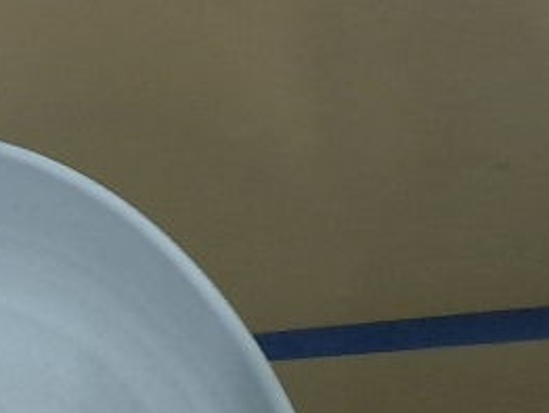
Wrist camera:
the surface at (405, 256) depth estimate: 32.0 centimeters
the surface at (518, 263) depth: 30.6 centimeters
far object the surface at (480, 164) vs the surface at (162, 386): The surface at (480, 164)
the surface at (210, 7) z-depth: 37.5 centimeters
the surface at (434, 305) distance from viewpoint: 31.3 centimeters
